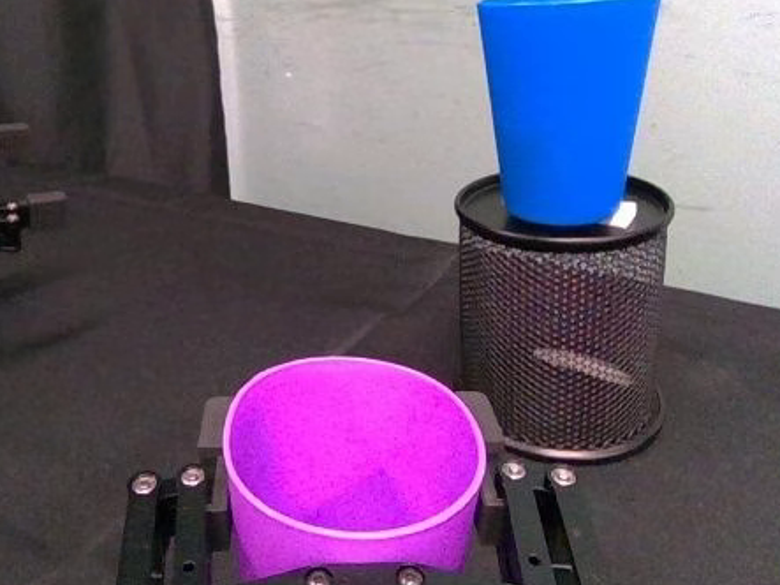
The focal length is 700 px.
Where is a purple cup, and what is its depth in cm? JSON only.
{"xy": [356, 459], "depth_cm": 16.6}
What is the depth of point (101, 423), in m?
0.32
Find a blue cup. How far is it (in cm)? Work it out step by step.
Position in the image: (564, 50)
Opposite edges: (493, 114), (640, 101)
Apparent size = sqrt((640 - 493)^2 + (114 - 101)^2) = 148 px
True size: about 5.0 cm
Distance = focal length * true size / apparent size = 700 * 5.0 / 148 = 23.6 cm
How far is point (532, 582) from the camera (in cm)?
11.9
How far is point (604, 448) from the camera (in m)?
0.27
